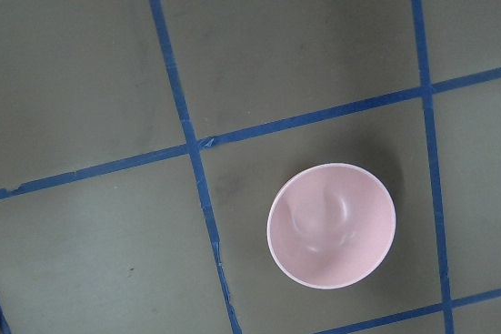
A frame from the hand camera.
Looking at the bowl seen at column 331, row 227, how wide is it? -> 11.8 centimetres, roughly.
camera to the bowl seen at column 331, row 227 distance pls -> Its depth is about 43.8 centimetres.
